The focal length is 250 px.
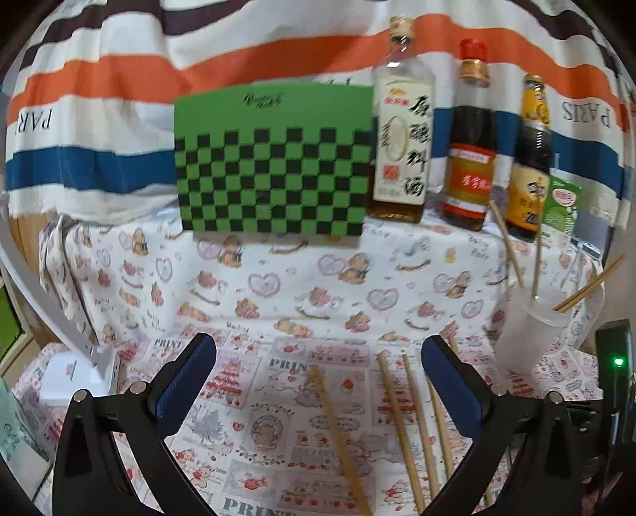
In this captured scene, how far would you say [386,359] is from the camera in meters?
0.265

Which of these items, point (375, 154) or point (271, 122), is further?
point (375, 154)

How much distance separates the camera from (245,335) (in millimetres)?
290

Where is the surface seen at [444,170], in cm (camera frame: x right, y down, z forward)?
(15.9, -11.8, 25.9)

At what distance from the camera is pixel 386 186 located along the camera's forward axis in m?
0.241

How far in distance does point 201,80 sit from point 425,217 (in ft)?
1.058

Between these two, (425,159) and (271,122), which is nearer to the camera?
(271,122)

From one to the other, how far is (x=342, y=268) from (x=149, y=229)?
0.231 metres

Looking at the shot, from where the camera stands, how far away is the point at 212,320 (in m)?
0.288

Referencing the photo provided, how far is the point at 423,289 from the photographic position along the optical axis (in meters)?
0.260

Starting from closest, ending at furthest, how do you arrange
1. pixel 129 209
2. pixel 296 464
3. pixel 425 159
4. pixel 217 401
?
pixel 296 464
pixel 217 401
pixel 425 159
pixel 129 209

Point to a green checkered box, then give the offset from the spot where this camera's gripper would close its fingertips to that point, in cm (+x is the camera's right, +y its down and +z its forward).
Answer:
[274, 163], offset (-3.3, -11.7, 5.3)

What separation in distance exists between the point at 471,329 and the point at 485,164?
0.220m

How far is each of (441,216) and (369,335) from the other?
17.8 cm

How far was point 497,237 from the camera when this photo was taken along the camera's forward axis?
0.240 metres

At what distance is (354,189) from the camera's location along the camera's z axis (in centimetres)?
19.3

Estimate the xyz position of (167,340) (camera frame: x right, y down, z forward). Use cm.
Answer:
(-20.1, 10.2, 27.5)

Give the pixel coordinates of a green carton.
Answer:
[561, 210]

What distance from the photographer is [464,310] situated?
27.3cm
